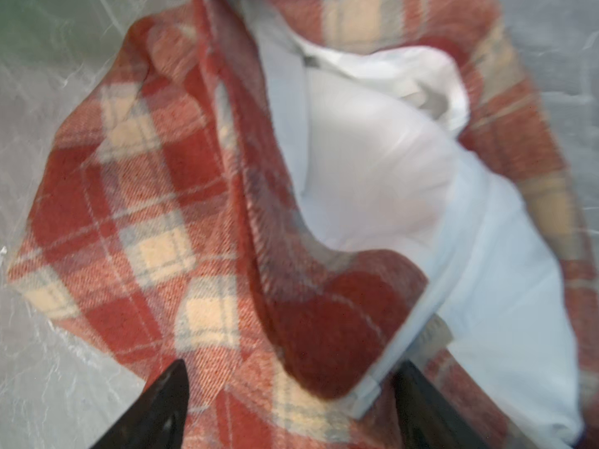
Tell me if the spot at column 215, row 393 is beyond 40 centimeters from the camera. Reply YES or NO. NO
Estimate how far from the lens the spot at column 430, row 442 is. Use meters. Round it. I'd estimate 0.07 meters.
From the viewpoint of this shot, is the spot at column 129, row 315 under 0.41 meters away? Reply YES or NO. YES
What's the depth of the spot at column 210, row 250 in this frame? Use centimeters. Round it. The camera is 18 centimeters from the spot at column 210, row 250.
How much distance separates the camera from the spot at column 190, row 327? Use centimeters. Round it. It's 17 centimeters away.
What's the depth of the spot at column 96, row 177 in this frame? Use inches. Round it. The depth is 8 inches.
